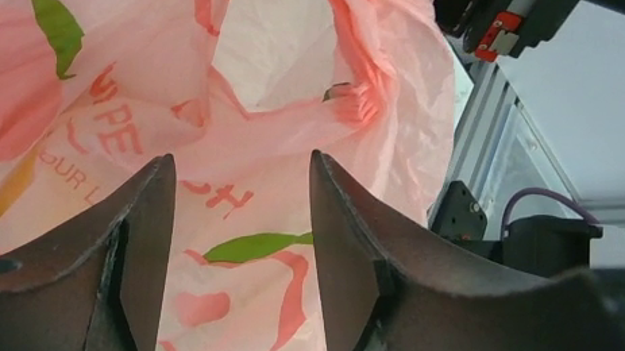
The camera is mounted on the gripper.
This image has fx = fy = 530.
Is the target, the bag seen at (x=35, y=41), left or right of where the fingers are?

My answer: left.

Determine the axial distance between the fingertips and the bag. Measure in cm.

About 7.1 centimetres along the axis.

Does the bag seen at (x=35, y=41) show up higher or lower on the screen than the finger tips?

In the camera image, the bag seen at (x=35, y=41) appears higher than the finger tips.

